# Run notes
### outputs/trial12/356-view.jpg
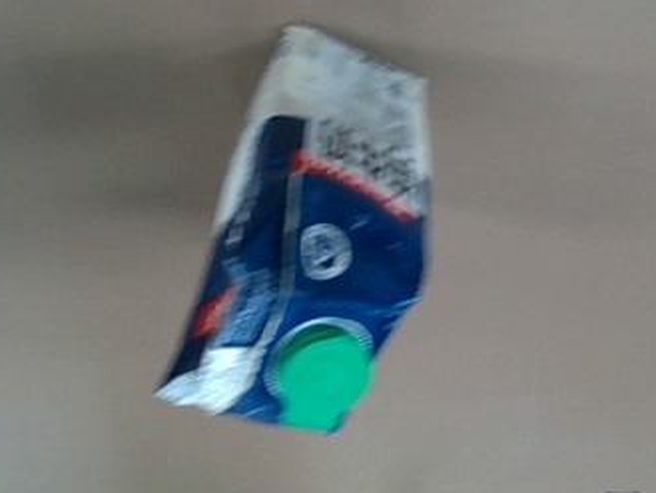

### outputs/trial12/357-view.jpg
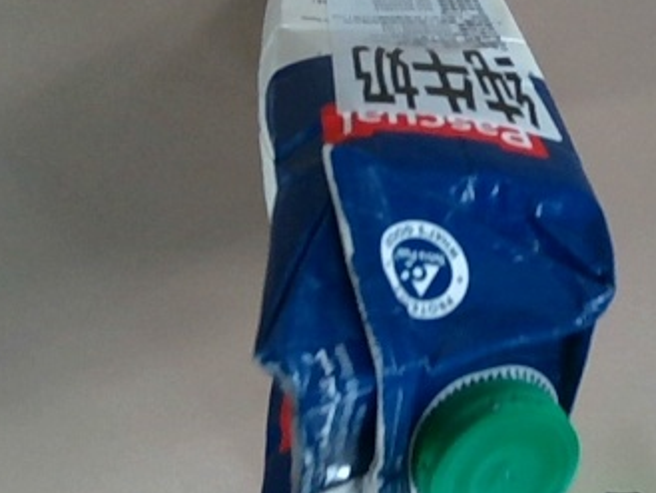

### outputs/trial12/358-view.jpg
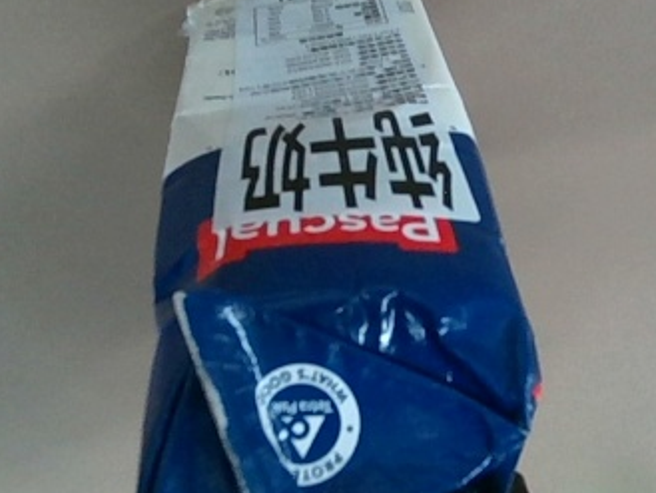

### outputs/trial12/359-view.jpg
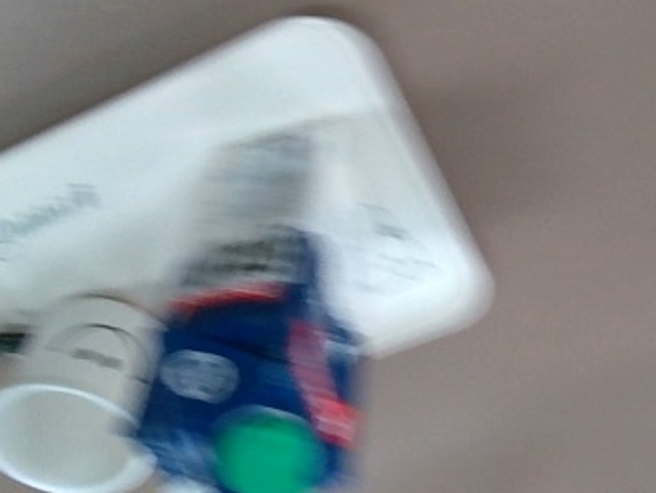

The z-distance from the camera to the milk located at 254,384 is 29 centimeters.
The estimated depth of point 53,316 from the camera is 51 centimeters.
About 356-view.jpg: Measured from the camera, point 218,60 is 41 centimeters away.
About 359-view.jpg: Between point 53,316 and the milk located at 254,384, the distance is 26 centimeters.
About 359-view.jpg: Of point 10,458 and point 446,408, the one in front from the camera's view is point 10,458.
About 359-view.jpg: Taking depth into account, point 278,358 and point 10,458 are 27 centimeters apart.
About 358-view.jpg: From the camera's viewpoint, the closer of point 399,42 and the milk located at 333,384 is the milk located at 333,384.
